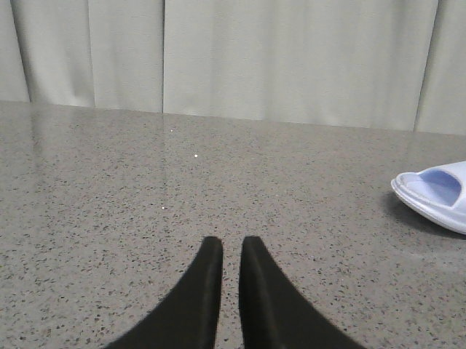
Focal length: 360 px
Question: how far the slipper at x=432, y=192 from gripper fingers
Measure in metres. Just the number.
Answer: 0.300

